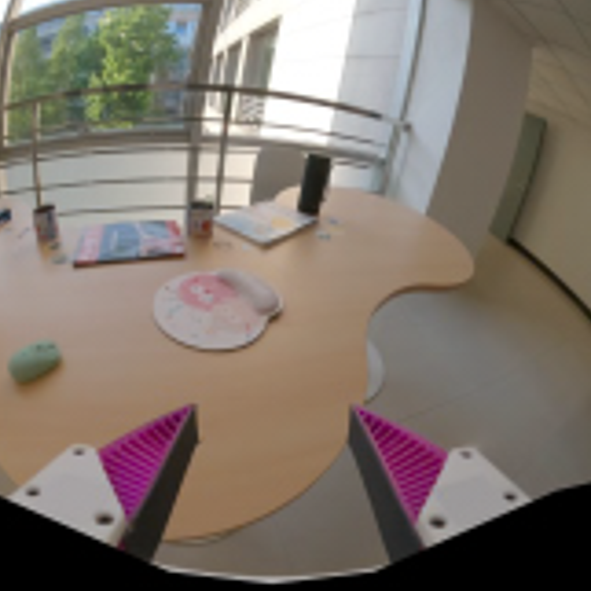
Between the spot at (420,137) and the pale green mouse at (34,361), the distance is 2.571 m.
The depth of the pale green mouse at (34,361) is 0.362 m.
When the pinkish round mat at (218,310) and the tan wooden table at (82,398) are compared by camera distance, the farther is the pinkish round mat.
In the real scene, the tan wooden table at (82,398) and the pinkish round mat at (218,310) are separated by 0.299 m, point to point.
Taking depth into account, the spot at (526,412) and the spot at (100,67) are 3.448 m apart.
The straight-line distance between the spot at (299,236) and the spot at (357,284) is 0.252 m.
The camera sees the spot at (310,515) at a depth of 0.974 m.
